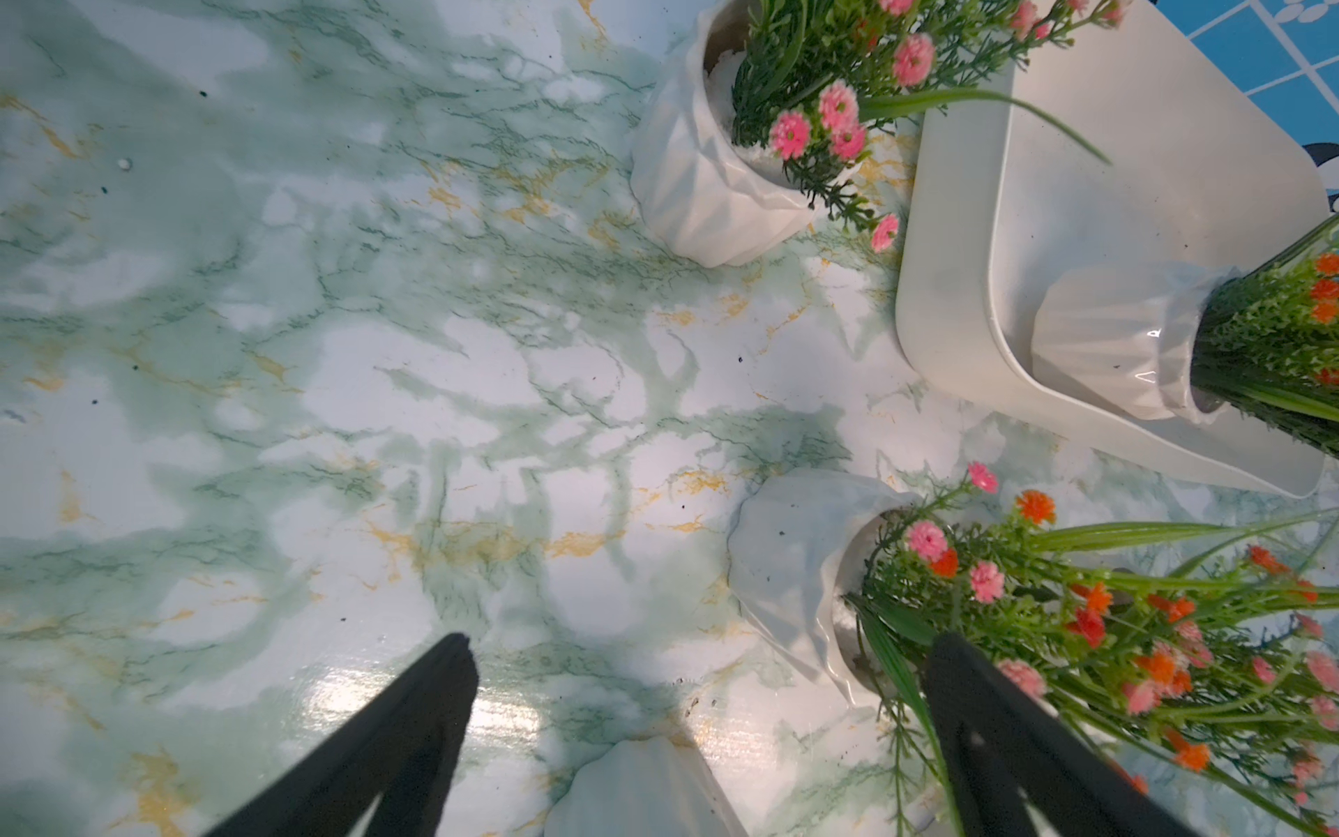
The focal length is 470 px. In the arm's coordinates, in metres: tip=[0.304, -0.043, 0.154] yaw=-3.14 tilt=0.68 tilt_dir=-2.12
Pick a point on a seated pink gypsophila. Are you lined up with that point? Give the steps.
Seated pink gypsophila: at (913, 56)
Spot straight below the gripper: (576, 534)
Error right in the image ≈ 0.057 m
Error up in the image ≈ 0.134 m
Image right, in the arm's axes = (cos(yaw), sin(yaw)) = (cos(-3.14), sin(-3.14)) = (-1.000, -0.002)
Image up, in the arm's axes = (-sin(yaw), cos(yaw)) = (0.002, -1.000)
Move = error right × image right + error up × image up = 0.057 × (-1.000, -0.002) + 0.134 × (0.002, -1.000) = (-0.057, -0.134) m
Target = tip + move = (0.304, -0.043) + (-0.057, -0.134) = (0.247, -0.177) m
Length of the move = √((-0.057)² + (-0.134)²) = 0.146 m
Lined up (within 0.02 m)? 0.146 ≥ 0.02, so no
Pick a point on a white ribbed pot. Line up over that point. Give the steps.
White ribbed pot: at (718, 213)
Spot straight below the gripper: (576, 534)
Error right in the image ≈ 0.047 m
Error up in the image ≈ 0.134 m
Image right, in the arm's axes = (cos(yaw), sin(yaw)) = (cos(-3.14), sin(-3.14)) = (-1.000, -0.002)
Image up, in the arm's axes = (-sin(yaw), cos(yaw)) = (0.002, -1.000)
Move = error right × image right + error up × image up = 0.047 × (-1.000, -0.002) + 0.134 × (0.002, -1.000) = (-0.047, -0.134) m
Target = tip + move = (0.304, -0.043) + (-0.047, -0.134) = (0.257, -0.177) m
Length of the move = √((-0.047)² + (-0.134)²) = 0.142 m
Already lined up (within 0.02 m)? 0.142 ≥ 0.02, so no
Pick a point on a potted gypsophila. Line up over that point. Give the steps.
Potted gypsophila: at (750, 144)
Spot straight below the gripper: (576, 534)
Error right in the image ≈ 0.052 m
Error up in the image ≈ 0.154 m
Image right, in the arm's axes = (cos(yaw), sin(yaw)) = (cos(-3.14), sin(-3.14)) = (-1.000, -0.002)
Image up, in the arm's axes = (-sin(yaw), cos(yaw)) = (0.002, -1.000)
Move = error right × image right + error up × image up = 0.052 × (-1.000, -0.002) + 0.154 × (0.002, -1.000) = (-0.052, -0.154) m
Target = tip + move = (0.304, -0.043) + (-0.052, -0.154) = (0.252, -0.197) m
Length of the move = √((-0.052)² + (-0.154)²) = 0.163 m
Already lined up (within 0.02 m)? 0.163 ≥ 0.02, so no
